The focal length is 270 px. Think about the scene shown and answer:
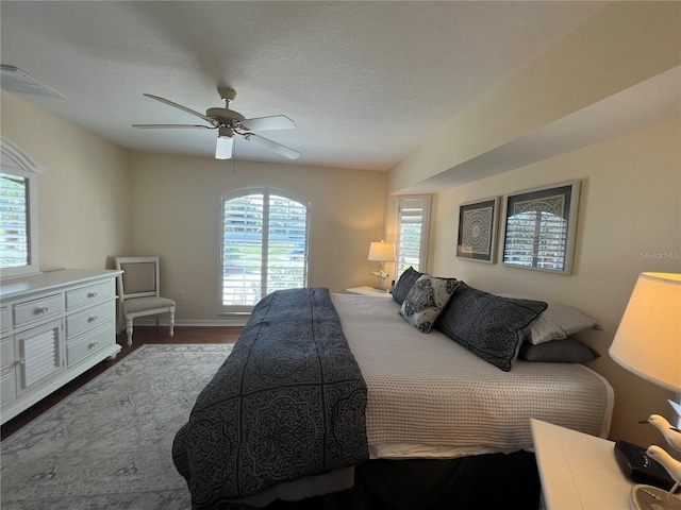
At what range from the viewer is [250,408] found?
116cm

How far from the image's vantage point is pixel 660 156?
1.34 m

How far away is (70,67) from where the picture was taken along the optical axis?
1810 mm

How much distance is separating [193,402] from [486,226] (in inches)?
118

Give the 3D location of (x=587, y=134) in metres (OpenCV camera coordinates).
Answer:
(1.39, -0.68, 1.54)

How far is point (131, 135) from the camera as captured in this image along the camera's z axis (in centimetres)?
311

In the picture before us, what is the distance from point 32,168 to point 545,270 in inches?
167

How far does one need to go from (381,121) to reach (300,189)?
200 centimetres

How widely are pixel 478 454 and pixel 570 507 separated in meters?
0.56

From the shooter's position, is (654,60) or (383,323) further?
(383,323)

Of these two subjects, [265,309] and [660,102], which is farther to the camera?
[265,309]

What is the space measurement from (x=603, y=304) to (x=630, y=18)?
1.36 metres

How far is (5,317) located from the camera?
1.78 m

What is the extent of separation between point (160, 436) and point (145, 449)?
0.12 metres

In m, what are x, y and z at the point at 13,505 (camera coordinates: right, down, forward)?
(-1.65, 1.27, 1.38)

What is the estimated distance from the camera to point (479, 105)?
1987mm

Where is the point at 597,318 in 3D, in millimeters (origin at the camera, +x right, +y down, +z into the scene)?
(1494, 368, 1591)

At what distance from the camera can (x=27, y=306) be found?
1.92m

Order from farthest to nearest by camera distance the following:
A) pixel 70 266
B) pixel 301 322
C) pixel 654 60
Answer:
pixel 70 266 > pixel 301 322 > pixel 654 60

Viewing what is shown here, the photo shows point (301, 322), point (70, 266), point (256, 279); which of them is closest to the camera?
point (301, 322)

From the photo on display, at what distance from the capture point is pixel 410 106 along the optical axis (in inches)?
84.1

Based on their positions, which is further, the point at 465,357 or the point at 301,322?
the point at 301,322

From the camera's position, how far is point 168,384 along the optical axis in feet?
8.13
